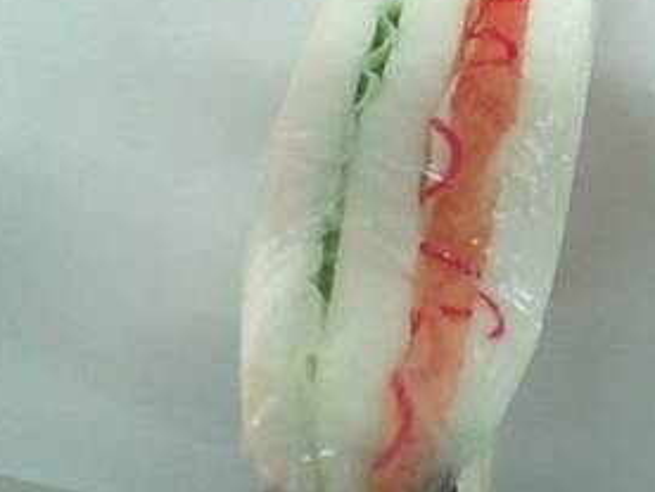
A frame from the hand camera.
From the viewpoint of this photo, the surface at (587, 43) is 14cm away.
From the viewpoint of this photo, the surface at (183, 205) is 26cm away.
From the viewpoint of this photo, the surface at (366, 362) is 12cm away.
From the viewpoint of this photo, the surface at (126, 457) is 29cm away.
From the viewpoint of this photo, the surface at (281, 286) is 13cm away.
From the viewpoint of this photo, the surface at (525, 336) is 13cm away.
